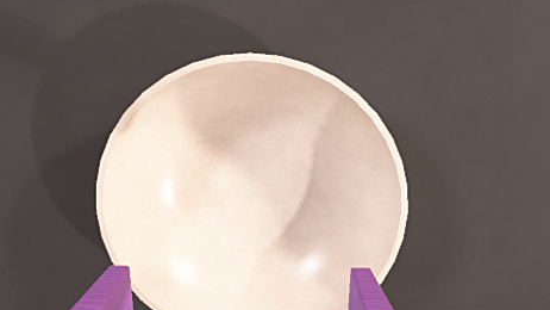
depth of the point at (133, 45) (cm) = 22.5
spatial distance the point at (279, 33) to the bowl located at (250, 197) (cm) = 8.9
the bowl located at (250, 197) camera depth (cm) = 24.1
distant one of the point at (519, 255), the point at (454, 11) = point at (519, 255)
